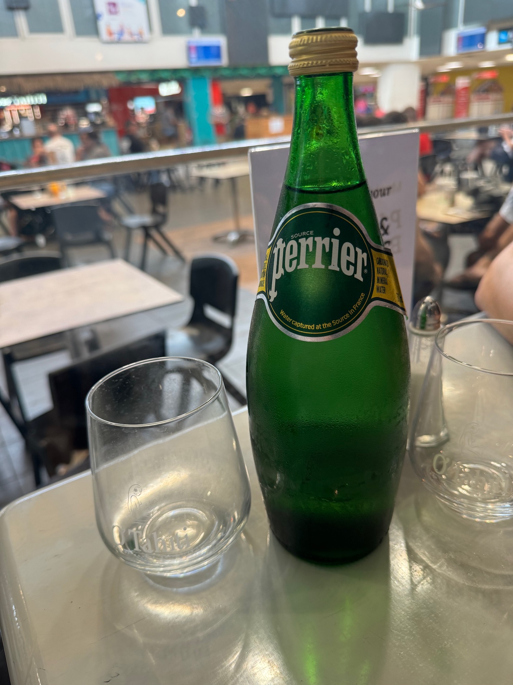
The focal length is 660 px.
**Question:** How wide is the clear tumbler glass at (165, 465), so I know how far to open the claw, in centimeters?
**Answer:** 8.1

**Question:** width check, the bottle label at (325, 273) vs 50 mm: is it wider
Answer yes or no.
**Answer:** yes

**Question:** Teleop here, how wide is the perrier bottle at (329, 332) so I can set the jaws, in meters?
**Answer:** 0.079

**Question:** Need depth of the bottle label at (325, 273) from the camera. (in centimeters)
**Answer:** 32.3

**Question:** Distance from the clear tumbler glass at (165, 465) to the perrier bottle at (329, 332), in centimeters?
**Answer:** 12.3

